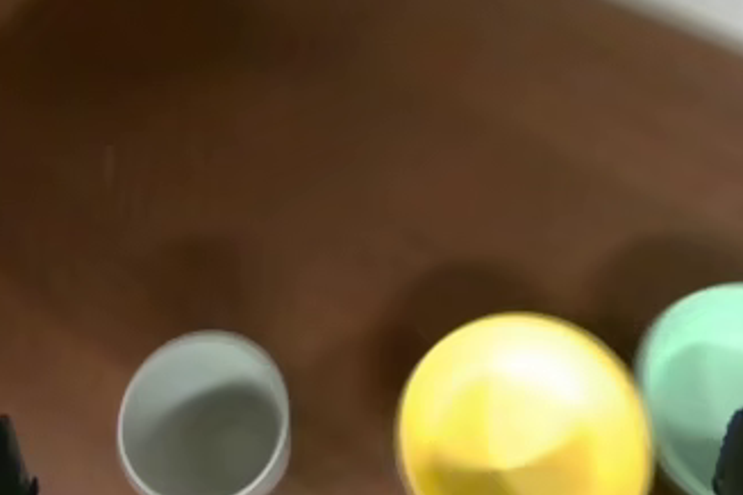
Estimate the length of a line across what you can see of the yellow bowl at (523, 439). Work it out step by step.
Actual size ≈ 12.2 cm
Edge pixels: (398, 441), (650, 441)
Apparent size = 650 − 398 = 252 px
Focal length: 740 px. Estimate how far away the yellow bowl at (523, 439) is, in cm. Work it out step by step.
Depth = focal length × actual size ÷ apparent size = 740 × 12.2 ÷ 252 = 35.8 cm
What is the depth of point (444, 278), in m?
0.447
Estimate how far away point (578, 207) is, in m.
0.468
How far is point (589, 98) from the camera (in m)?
0.509
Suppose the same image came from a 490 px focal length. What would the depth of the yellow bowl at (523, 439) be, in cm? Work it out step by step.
Depth = focal length × actual size ÷ apparent size = 490 × 12.2 ÷ 252 = 23.7 cm
